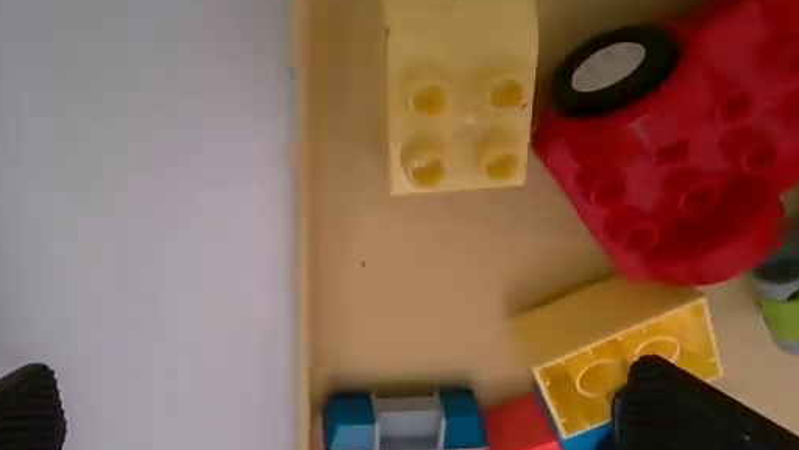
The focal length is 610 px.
### What's the lateral misalignment of the tan tray at pixel (308, 232) relative to the jaws?
left by 0.9 cm

### What's the lateral misalignment of the red wheeled chassis at pixel (765, 58) relative to the jaws?
A: right by 9.1 cm
B: left by 9.1 cm
A: right by 9.1 cm

### What's the lateral misalignment of the pale yellow sloped brick at pixel (461, 80) relative to the jaws?
A: left by 2.5 cm
B: right by 2.5 cm
B: right by 2.5 cm

### What's the depth of the red wheeled chassis at pixel (765, 58) in this frame?
A: 2.5 cm
B: 13.0 cm
C: 7.6 cm
D: 4.4 cm
B: 13.0 cm

